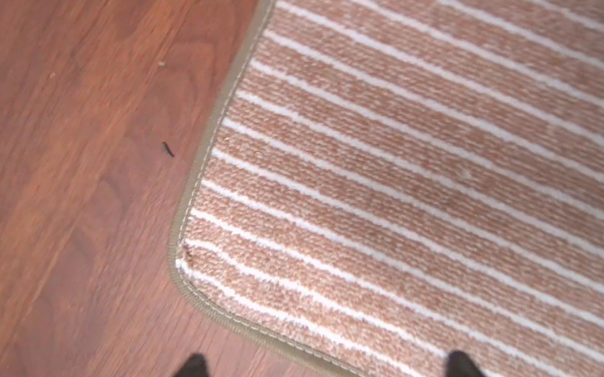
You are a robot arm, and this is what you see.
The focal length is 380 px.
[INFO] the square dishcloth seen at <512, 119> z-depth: 153 millimeters
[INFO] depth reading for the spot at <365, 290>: 171 millimeters
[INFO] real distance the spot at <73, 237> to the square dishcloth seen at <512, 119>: 206 millimeters
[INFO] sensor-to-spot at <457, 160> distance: 159 millimeters
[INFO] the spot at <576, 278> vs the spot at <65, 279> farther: the spot at <65, 279>
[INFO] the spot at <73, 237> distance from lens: 193 millimeters
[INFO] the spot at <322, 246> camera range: 172 millimeters
